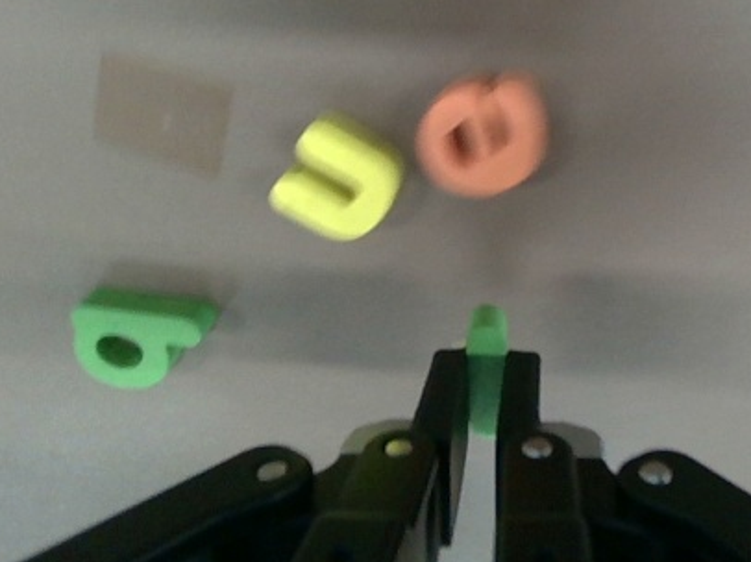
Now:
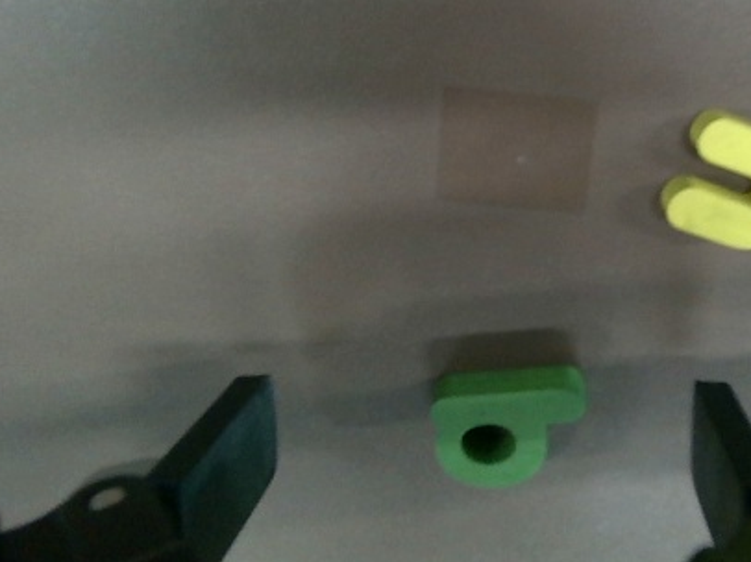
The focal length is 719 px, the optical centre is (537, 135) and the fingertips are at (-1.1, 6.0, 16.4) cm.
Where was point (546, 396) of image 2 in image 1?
[169, 322]
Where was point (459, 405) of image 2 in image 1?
[96, 316]
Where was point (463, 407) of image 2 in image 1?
[99, 318]
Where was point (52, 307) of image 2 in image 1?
out of view
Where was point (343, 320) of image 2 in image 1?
[4, 227]
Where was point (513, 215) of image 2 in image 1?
[157, 166]
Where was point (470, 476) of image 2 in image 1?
[104, 374]
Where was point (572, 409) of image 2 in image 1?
[190, 336]
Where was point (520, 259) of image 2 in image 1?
[162, 204]
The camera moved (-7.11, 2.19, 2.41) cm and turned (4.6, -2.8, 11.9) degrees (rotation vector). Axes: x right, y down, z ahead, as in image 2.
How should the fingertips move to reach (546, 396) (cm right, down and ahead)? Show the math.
In image 1: (169, 322)
Lens distortion: small
With the camera's turn undone = (169, 322) rotated by (-4.6, 2.8, -11.9) degrees = (255, 449)
Parallax in x = 255 − 546 = -291 px
Pixels from centre = 255 − 537 = -282 px
Depth = (focal length × move right − pixels from centre × move ahead) / parallax = (719 × (-7.11) − (-282) × 2.41) / (-291) = (-5112.09 − (-679.62)) / (-291) = -4432.47 / (-291) = 15.2 cm
Right of the camera = (x − centre x) × depth / focal length = (546 − 537) × 15.2 / 719 = 0.2 cm
Down from the camera = (y − centre y) × depth / focal length = (396 − 135) × 15.2 / 719 = 5.5 cm
Offset = (right, down, depth) − fingertips = (0.2, 5.5, 15.2) − (-1.1, 6.0, 16.4) = (1.3, -0.5, -1.2) cm
Would the fingertips close on that exact spot? yes
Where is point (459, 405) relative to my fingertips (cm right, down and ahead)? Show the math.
In image 1: (96, 316)
Lens distortion: small
With the camera's turn undone = (96, 316) rotated by (-4.6, 2.8, -11.9) degrees = (183, 457)
Parallax in x = 183 − 459 = -276 px
Pixels from centre = 183 − 537 = -354 px
Depth = (focal length × move right − pixels from centre × move ahead) / parallax = (719 × (-7.11) − (-354) × 2.41) / (-276) = (-5112.09 − (-853.14)) / (-276) = -4258.95 / (-276) = 15.4 cm
Right of the camera = (x − centre x) × depth / focal length = (459 − 537) × 15.4 / 719 = -1.7 cm
Down from the camera = (y − centre y) × depth / focal length = (405 − 135) × 15.4 / 719 = 5.8 cm
Offset = (right, down, depth) − fingertips = (-1.7, 5.8, 15.4) − (-1.1, 6.0, 16.4) = (-0.6, -0.2, -1.0) cm
Would the fingertips close on that exact spot? yes
